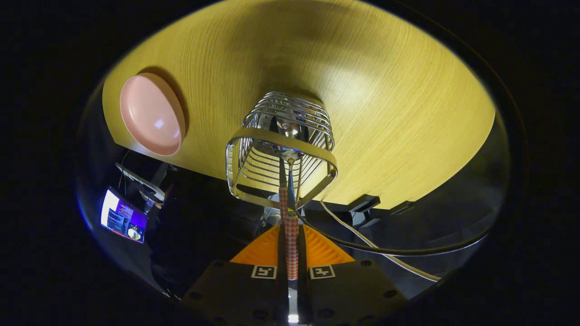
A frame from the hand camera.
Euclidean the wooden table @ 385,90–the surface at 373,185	0.226 metres
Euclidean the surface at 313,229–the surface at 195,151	0.270 metres
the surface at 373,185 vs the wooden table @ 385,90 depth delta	0.162 metres
